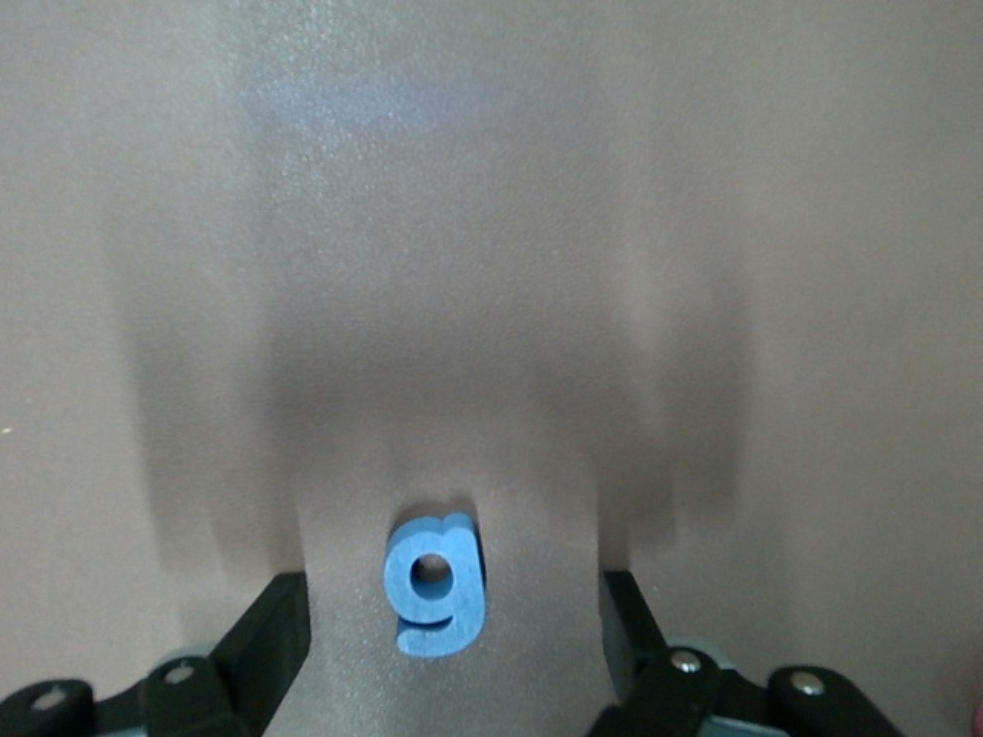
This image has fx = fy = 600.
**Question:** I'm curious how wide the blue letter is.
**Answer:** 2.3 cm

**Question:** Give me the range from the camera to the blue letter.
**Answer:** 14.4 cm

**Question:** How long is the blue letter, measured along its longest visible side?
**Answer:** 3.4 cm

